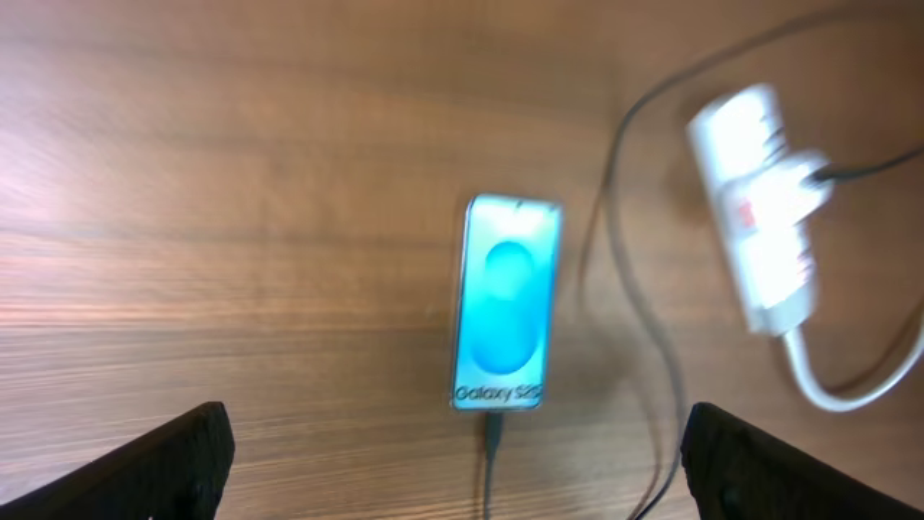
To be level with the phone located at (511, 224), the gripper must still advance 233 millimeters.
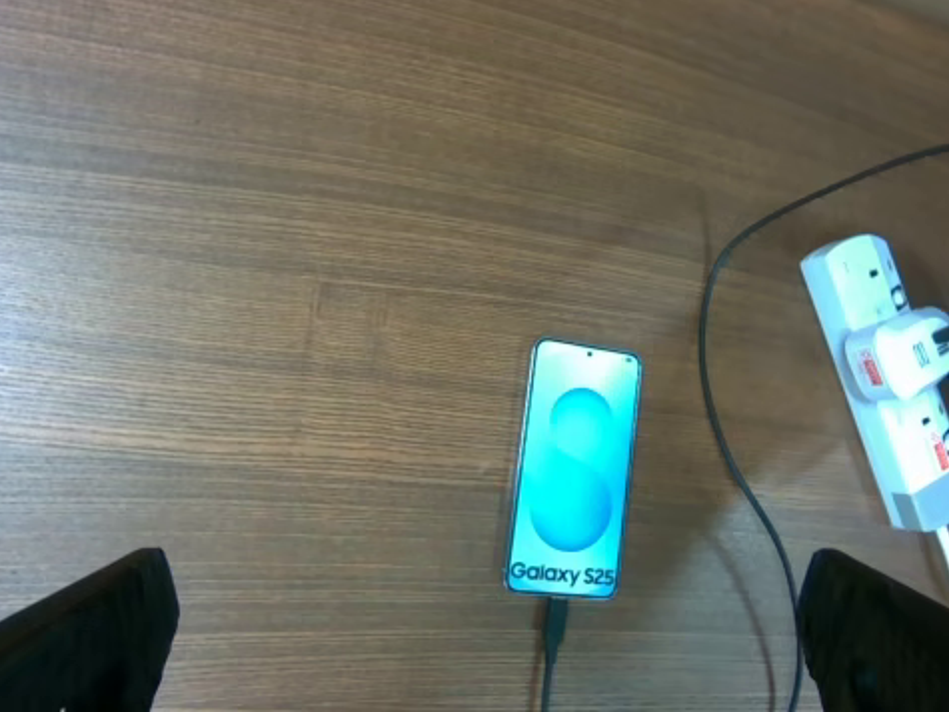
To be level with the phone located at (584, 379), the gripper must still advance 271 millimeters.
